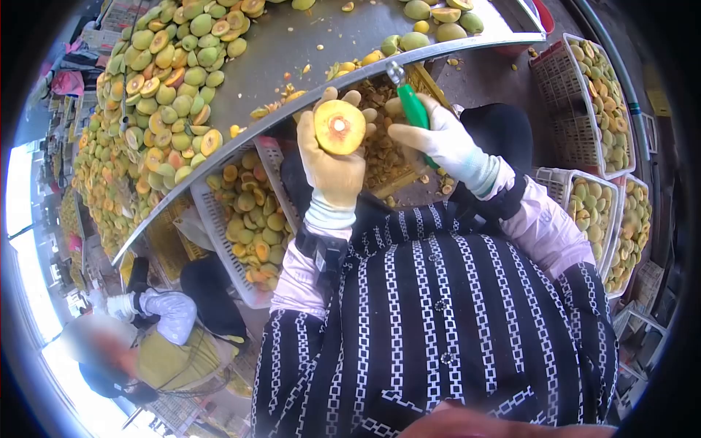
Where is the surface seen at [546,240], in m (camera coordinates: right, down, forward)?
(0.243, 0.025, 0.191)

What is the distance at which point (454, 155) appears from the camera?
211 millimetres

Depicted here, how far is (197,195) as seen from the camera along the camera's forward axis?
0.667 m

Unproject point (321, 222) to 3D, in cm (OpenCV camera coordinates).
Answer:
(-3.4, 0.3, 28.1)

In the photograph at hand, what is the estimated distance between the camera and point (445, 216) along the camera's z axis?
1.209 feet

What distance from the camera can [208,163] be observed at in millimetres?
430

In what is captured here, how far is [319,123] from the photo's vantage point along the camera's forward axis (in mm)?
243

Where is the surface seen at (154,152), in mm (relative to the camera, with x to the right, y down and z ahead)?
(-516, -181, 410)

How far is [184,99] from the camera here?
38.7cm

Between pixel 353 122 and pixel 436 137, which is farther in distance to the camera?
pixel 353 122

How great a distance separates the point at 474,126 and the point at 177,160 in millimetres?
699

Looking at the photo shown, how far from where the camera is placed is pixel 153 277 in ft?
3.590

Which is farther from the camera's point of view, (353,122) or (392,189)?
(392,189)

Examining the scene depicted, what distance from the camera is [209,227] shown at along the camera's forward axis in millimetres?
688

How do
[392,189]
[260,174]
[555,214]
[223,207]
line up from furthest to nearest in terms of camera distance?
1. [223,207]
2. [260,174]
3. [392,189]
4. [555,214]

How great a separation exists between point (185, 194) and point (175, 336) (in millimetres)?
684

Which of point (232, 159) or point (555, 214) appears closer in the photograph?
point (555, 214)

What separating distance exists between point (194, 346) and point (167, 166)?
54.9 cm

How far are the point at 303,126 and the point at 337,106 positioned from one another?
0.046 m

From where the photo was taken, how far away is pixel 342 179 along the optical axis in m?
0.265

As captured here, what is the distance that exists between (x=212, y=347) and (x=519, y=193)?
38.73 inches

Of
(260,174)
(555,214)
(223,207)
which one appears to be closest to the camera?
(555,214)

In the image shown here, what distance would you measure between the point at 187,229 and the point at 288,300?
2.531ft
